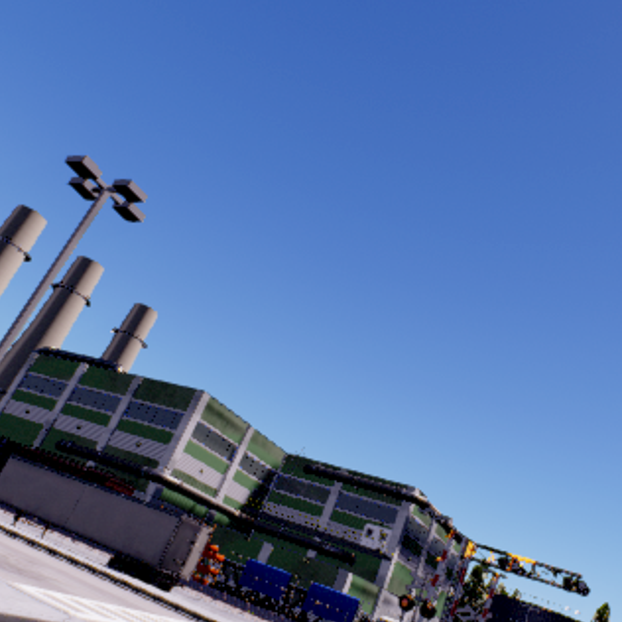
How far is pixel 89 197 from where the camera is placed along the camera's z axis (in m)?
19.2

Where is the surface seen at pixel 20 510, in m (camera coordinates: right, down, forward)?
(-16.71, 12.12, 38.98)

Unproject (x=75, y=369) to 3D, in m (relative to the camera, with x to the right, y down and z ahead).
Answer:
(-23.64, 6.65, 68.57)

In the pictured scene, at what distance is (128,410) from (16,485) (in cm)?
2176

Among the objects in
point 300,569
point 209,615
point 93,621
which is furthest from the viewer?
point 300,569

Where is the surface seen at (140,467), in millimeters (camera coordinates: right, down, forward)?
(-14011, 13796, 55165)

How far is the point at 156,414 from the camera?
60.3 meters

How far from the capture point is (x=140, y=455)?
58.2 m

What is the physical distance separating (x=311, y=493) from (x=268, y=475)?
5270mm

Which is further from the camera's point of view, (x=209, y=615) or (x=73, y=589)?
(x=209, y=615)

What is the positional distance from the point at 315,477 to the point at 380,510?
858 centimetres

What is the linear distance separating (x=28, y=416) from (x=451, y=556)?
49635 mm

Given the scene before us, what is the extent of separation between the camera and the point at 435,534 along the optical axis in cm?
6783

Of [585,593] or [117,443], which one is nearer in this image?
[585,593]

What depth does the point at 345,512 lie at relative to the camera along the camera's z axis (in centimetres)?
6338

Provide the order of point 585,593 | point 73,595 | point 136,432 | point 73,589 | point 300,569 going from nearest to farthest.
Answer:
1. point 73,595
2. point 73,589
3. point 585,593
4. point 300,569
5. point 136,432

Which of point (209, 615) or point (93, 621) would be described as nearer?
point (93, 621)

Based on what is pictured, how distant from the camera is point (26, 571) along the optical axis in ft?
70.0

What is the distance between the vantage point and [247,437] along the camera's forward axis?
64311 millimetres

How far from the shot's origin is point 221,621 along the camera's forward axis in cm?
2608

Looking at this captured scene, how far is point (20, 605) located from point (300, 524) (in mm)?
50531

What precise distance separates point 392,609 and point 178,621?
43554mm

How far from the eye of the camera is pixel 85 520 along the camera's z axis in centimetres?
3614
